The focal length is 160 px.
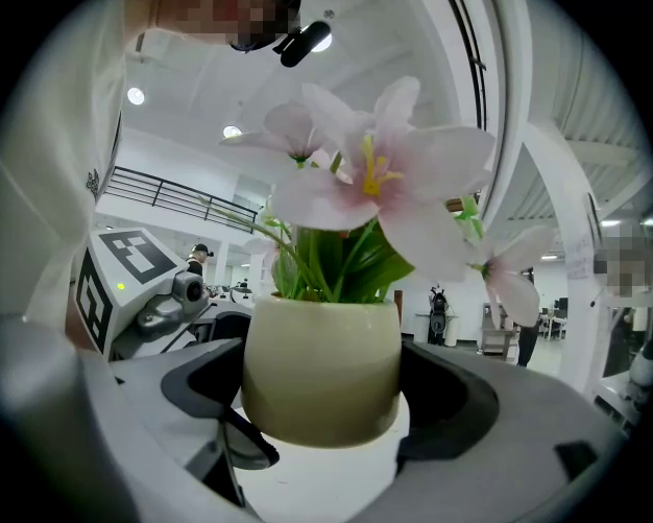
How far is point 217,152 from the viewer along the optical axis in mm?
3349

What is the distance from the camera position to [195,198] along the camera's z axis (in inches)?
123.29

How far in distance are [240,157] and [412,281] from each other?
604.5 cm

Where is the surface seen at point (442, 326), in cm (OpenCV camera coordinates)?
(245.4, 135.3, 275.4)

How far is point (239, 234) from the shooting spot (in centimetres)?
415.7

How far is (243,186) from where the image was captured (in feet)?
15.631

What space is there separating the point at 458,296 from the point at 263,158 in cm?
668.8

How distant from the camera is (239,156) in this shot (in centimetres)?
381.0

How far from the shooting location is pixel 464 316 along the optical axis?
115.53 inches

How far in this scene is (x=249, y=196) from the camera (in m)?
5.409

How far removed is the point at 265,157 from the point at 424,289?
6016mm

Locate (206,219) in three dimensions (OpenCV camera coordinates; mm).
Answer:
(-3129, -1097, 3422)

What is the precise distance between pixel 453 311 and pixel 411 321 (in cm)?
107.0

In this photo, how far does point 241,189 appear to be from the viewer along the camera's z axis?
16.058 feet

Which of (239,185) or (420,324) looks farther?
(239,185)

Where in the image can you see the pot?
(321, 366)

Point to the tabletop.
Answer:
[324,480]
